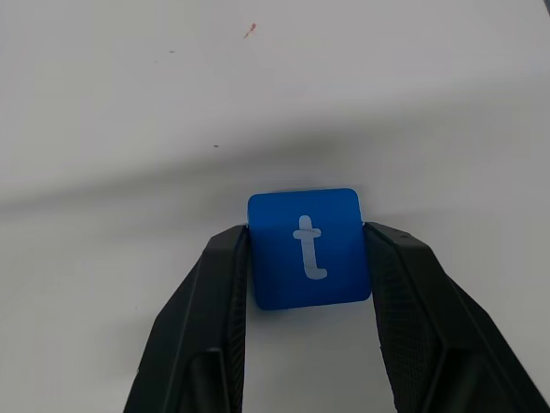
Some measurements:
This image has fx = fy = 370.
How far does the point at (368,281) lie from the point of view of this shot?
9.6 centimetres
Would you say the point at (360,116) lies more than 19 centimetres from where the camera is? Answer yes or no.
no
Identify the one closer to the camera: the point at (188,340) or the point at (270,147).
the point at (188,340)
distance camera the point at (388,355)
7.9 centimetres
